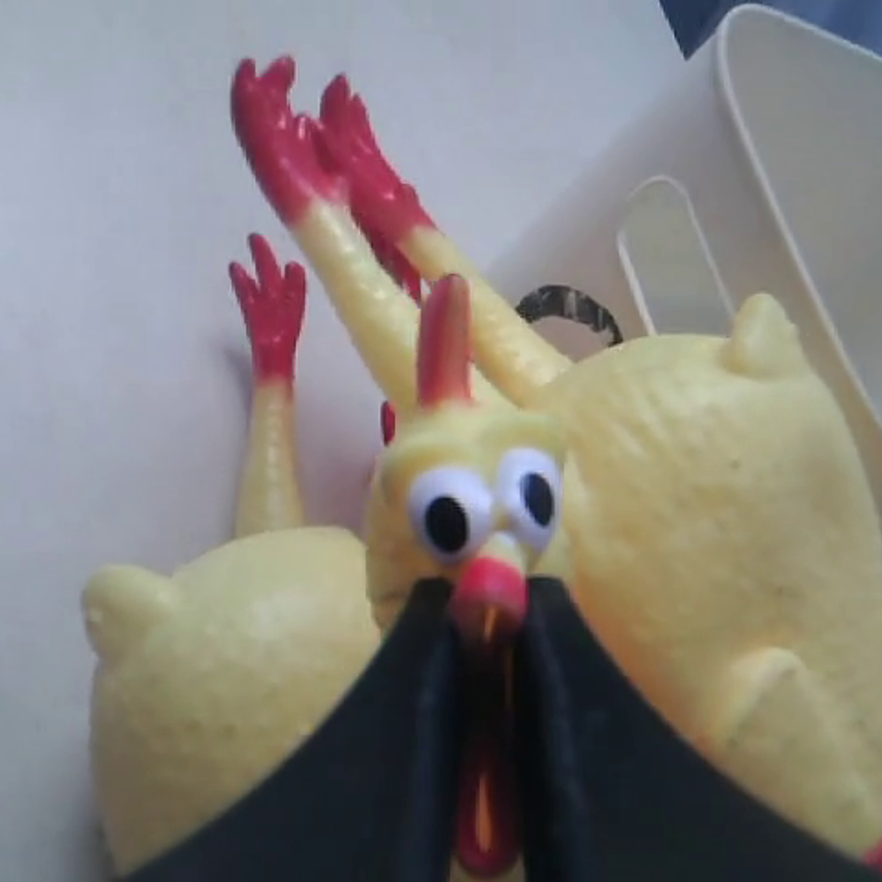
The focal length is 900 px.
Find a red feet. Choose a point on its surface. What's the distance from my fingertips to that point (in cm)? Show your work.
Where the fingertips would meet: pixel (483, 643), depth ≈ 12.0 cm
Red feet: pixel (272, 302), depth ≈ 27.3 cm
Forward = object depth - fingertip depth = 27.3 - 12.0 = 15.3 cm
Right of the fingertips ≈ -6.4 cm
Down from the fingertips ≈ -6.2 cm
Total distance = √(forward² + right² + down²) = √(15.3² + (-6.4)² + (-6.2)²) = 17.7 cm
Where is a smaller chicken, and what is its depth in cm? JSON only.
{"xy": [463, 506], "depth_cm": 10.9}
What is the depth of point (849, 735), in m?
0.181
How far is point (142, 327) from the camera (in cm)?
27.2
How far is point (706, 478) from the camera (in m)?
0.176
